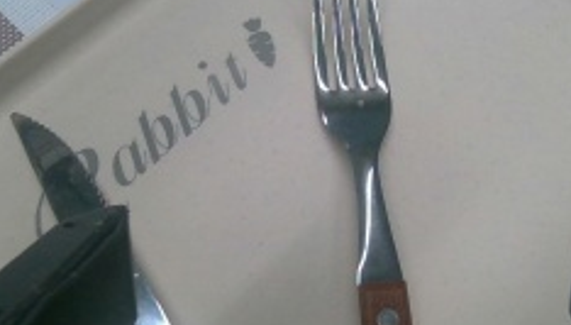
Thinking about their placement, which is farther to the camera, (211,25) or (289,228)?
(211,25)

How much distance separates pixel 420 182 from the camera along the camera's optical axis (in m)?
0.166

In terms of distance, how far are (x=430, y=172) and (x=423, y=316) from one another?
0.045m

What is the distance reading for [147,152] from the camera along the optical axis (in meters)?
0.172

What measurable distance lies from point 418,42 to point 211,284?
107 mm

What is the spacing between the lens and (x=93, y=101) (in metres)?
0.179

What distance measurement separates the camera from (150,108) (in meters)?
0.177

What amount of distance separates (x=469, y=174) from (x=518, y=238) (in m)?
0.024

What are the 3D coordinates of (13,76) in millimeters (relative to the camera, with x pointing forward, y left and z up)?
(176, 88, 27)

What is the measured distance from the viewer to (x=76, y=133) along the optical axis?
0.175 metres

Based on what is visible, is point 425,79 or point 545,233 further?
point 425,79

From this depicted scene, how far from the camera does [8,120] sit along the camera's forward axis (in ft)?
0.578

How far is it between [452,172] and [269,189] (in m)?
0.058

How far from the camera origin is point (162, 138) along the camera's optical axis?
173mm

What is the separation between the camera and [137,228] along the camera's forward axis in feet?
0.534

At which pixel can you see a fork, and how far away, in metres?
[374,189], 0.164 metres

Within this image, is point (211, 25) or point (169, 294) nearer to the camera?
point (169, 294)

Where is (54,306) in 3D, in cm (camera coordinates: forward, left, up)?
(6.9, 3.0, -1.9)
